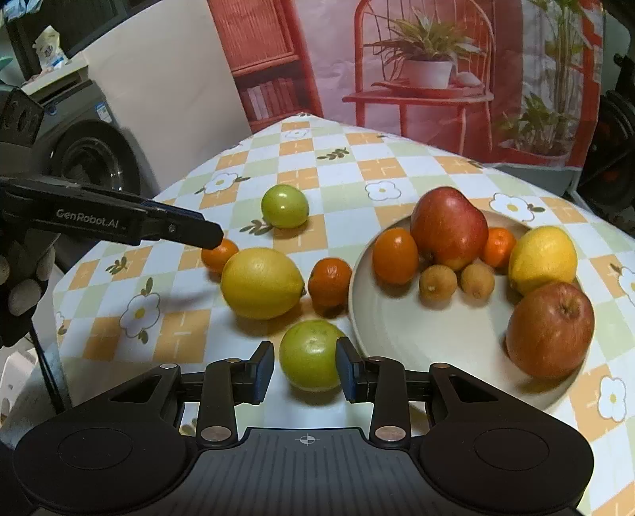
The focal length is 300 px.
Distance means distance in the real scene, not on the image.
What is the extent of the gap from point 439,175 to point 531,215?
126 millimetres

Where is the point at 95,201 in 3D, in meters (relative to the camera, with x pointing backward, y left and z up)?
(-0.112, 0.100, 0.036)

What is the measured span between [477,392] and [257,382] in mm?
73

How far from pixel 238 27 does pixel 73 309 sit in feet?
2.35

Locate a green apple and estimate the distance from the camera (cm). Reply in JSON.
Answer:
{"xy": [312, 355], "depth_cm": 15.0}

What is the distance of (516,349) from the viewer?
14.8 centimetres

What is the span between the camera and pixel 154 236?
0.516 ft

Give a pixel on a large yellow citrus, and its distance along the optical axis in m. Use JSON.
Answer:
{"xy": [262, 283], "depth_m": 0.206}

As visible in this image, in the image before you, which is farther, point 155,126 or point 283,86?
point 155,126

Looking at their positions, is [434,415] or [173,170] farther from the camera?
[173,170]

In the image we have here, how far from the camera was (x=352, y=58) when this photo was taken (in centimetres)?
60.0

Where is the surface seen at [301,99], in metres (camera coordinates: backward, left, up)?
(-0.693, 0.007, 0.478)

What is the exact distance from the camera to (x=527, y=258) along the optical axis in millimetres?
168

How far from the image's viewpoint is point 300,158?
41.4cm

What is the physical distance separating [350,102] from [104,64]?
1.02m

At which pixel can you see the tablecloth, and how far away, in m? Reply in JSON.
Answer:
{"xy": [183, 330], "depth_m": 0.250}

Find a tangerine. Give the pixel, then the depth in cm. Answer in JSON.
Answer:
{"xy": [330, 283], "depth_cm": 21.4}

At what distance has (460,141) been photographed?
29.57 inches

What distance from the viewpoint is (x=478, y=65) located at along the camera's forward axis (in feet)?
1.82

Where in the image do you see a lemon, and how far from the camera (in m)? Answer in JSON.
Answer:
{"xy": [542, 260], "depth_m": 0.159}

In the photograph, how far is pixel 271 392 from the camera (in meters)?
0.20

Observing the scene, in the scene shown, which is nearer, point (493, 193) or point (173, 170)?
point (493, 193)
